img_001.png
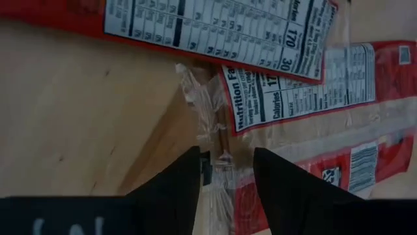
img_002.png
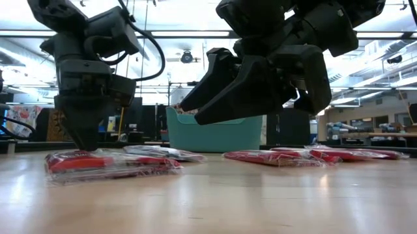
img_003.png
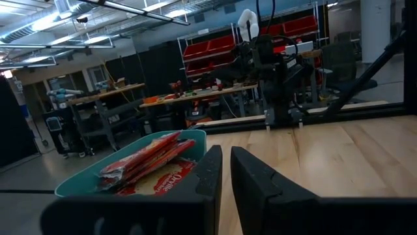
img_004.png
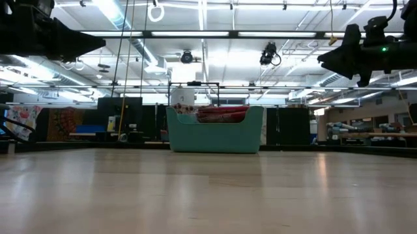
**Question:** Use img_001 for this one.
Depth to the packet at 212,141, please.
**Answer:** About 4.1in.

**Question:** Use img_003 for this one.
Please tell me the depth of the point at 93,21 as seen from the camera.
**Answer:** About 187.6in.

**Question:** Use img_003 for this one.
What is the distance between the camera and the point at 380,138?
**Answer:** About 21.0in.

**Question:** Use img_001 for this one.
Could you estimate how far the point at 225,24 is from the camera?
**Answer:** About 3.5in.

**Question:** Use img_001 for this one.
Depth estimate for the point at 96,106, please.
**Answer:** About 3.5in.

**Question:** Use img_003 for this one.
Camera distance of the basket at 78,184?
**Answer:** About 15.0in.

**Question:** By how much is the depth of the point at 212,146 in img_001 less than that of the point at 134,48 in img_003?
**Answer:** 199.7in.

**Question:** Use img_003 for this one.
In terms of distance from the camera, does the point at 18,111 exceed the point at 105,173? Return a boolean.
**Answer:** True

